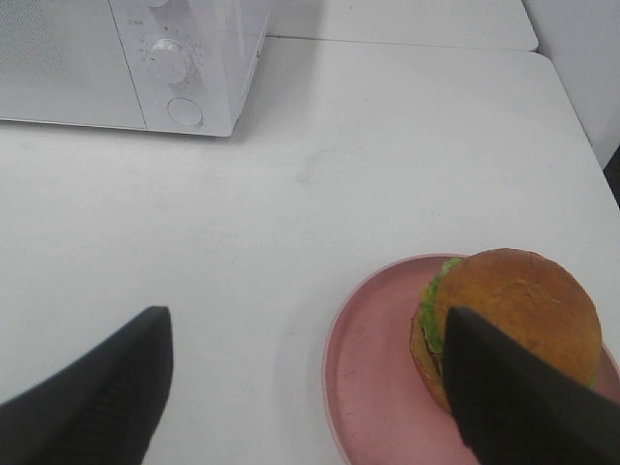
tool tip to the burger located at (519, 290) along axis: 12.0cm.
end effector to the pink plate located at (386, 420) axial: 15.6cm.
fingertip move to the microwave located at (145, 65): 14.9cm to the left, 3.9cm up and 38.7cm forward.
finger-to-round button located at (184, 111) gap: 42.7cm.
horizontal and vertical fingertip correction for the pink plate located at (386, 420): 5.4cm to the right and 17.6cm down.
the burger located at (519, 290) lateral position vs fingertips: 11.1cm to the right.
